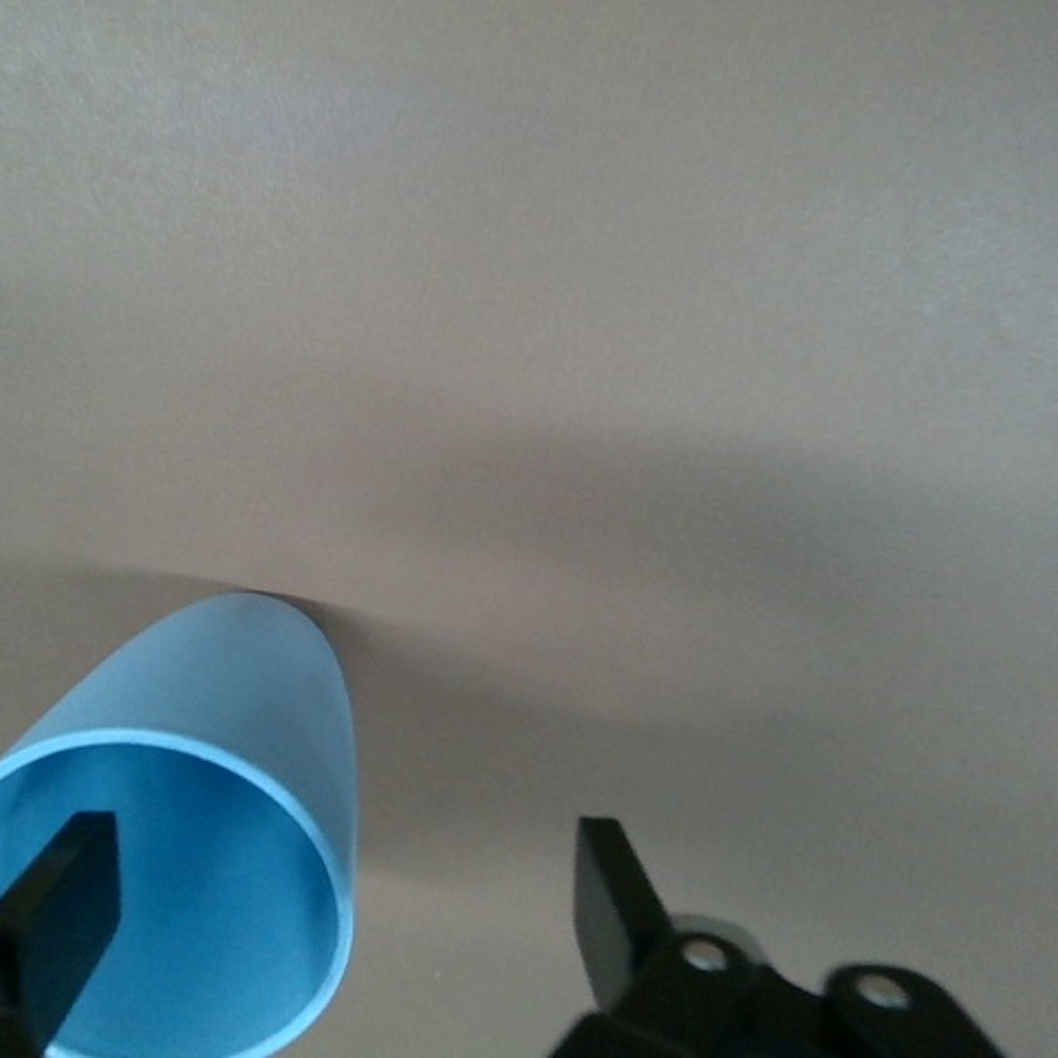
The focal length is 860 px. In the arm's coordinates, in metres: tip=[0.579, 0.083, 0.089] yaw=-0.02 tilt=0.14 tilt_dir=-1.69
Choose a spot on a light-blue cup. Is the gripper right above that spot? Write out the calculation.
Light-blue cup: at (208, 732)
Spot straight below the gripper: (354, 842)
Offset right in the image ≈ -0.027 m
Offset up in the image ≈ 0.025 m
Image right, in the arm's axes = (cos(yaw), sin(yaw)) = (cos(-0.02), sin(-0.02)) = (1.000, -0.020)
Image up, in the arm's axes = (-sin(yaw), cos(yaw)) = (0.020, 1.000)
Move = offset right × image right + offset up × image up = -0.027 × (1.000, -0.020) + 0.025 × (0.020, 1.000) = (-0.026, 0.026) m
New position = tip + move = (0.579, 0.083) + (-0.026, 0.026) = (0.553, 0.109) m
Length of the move = √((-0.026)² + 0.026²) = 0.037 m
Lined up (within 0.02 m)? 0.037 ≥ 0.02, so no
